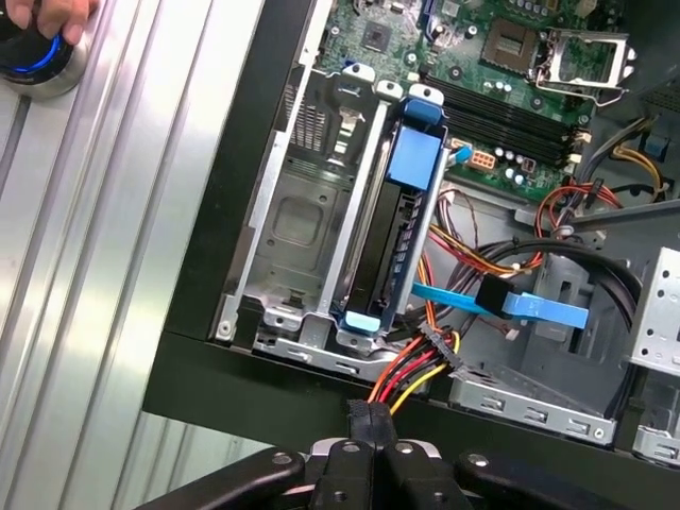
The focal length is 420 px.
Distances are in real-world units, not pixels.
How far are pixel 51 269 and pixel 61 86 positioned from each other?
148 millimetres

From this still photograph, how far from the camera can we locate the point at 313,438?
0.181m

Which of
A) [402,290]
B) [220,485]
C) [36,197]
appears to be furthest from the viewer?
[36,197]

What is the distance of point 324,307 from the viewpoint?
0.201m

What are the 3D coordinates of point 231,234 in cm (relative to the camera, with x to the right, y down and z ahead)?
(-4.6, -1.1, 17.9)

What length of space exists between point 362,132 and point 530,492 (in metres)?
0.210

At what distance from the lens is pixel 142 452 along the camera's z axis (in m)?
0.345

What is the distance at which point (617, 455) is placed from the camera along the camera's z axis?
193mm

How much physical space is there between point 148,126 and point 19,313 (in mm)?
185

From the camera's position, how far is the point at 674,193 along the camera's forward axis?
0.377 metres

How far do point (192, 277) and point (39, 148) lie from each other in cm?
26.3

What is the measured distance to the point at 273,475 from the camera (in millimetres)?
101

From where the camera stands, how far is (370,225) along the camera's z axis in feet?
0.674

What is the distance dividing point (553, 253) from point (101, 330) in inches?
14.12

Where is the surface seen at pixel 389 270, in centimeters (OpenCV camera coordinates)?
(2.4, 0.5, 20.6)

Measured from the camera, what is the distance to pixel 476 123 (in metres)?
0.347

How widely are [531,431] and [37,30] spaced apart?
40.2 centimetres

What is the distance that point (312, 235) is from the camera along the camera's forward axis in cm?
35.4

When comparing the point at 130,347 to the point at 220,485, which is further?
the point at 130,347

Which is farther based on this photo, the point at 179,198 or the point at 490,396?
the point at 179,198

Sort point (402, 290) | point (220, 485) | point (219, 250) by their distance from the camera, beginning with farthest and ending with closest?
point (402, 290) → point (219, 250) → point (220, 485)

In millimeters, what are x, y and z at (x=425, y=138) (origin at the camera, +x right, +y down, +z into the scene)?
(42, -59, 204)
